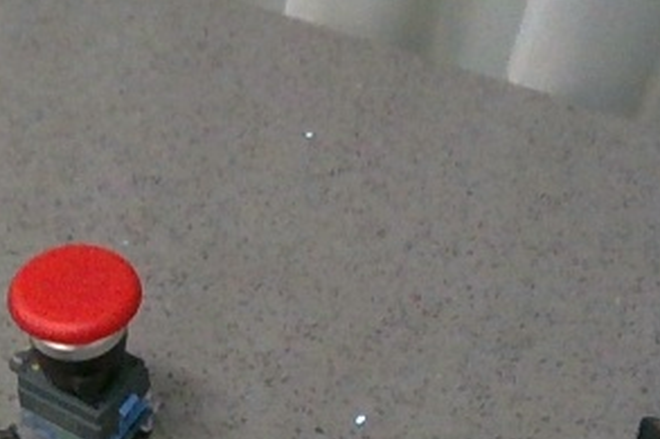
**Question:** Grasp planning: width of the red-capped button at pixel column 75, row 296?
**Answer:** Roughly 3.8 centimeters

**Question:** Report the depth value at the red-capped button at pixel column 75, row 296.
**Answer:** Roughly 25.5 centimeters

